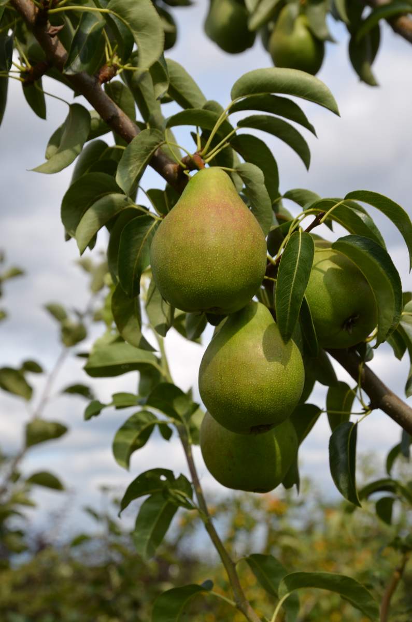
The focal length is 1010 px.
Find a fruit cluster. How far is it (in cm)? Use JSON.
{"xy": [247, 334], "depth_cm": 65.8}
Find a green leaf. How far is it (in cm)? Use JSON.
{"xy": [293, 280], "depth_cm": 62.9}
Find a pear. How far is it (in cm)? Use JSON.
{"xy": [208, 248], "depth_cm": 63.2}
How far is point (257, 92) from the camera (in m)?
0.71
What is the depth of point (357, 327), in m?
0.69
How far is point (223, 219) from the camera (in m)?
0.65
